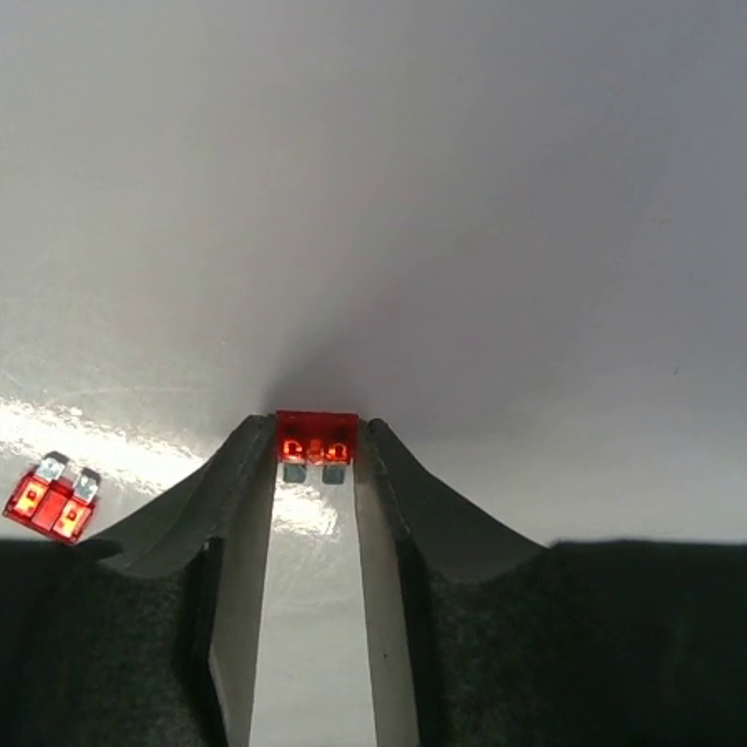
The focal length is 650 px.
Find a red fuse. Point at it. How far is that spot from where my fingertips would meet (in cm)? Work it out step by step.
Where the fingertips would meet: at (301, 432), depth ≈ 14.9 cm
Red fuse: at (53, 505), depth ≈ 15.6 cm
Forward = object depth - fingertip depth = 15.6 - 14.9 = 0.7 cm
Right of the fingertips ≈ -6.0 cm
Down from the fingertips ≈ 1.9 cm
Distance = √(forward² + right² + down²) = √(0.7² + (-6.0)² + 1.9²) = 6.3 cm
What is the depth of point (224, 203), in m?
0.135
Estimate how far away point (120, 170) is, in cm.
13.3
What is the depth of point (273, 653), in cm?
17.5
